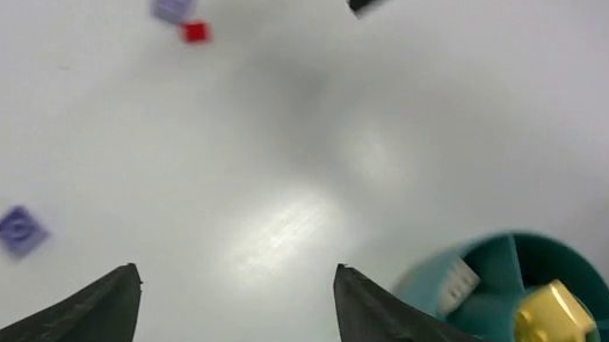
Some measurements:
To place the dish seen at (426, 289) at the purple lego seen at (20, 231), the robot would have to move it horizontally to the left in the image.
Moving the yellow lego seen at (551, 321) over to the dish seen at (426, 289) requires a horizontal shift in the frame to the left.
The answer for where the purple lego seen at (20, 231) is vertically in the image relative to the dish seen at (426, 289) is up.
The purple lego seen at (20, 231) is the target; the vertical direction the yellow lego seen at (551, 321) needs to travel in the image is up.
